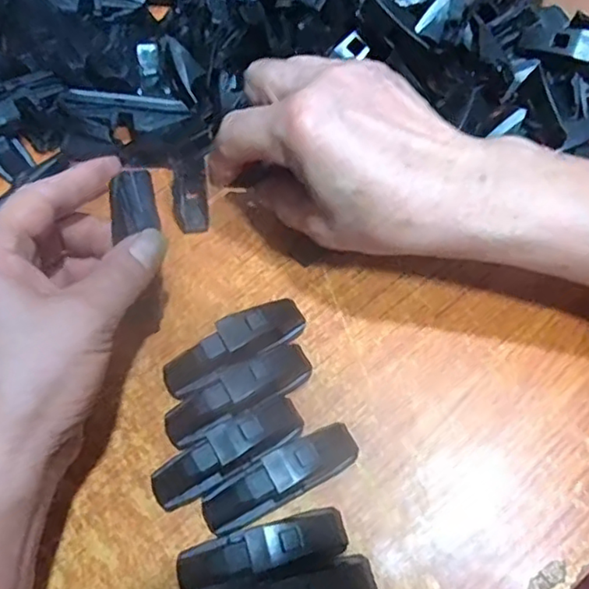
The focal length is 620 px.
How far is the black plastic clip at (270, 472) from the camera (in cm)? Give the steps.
Opposite edges: (204, 520), (352, 436)
True size ≈ 7.7 cm
Apparent size = √((352 - 204)² + (520 - 436)²) = 170 px
Depth = focal length × true size / apparent size = 620 × 7.7 / 170 = 28.1 cm
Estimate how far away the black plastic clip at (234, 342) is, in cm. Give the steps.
Opposite edges: (163, 379), (298, 307)
True size ≈ 7.6 cm
Apparent size = √((298 - 163)² + (379 - 307)²) = 153 px
Depth = focal length × true size / apparent size = 620 × 7.6 / 153 = 30.8 cm
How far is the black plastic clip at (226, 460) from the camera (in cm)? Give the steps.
Opposite edges: (154, 496), (295, 407)
True size ≈ 7.7 cm
Apparent size = √((295 - 154)² + (496 - 407)²) = 167 px
Depth = focal length × true size / apparent size = 620 × 7.7 / 167 = 28.6 cm
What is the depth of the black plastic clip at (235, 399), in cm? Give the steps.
Opposite edges: (165, 430), (306, 356)
True size ≈ 7.6 cm
Apparent size = √((306 - 165)² + (430 - 356)²) = 159 px
Depth = focal length × true size / apparent size = 620 × 7.6 / 159 = 29.6 cm
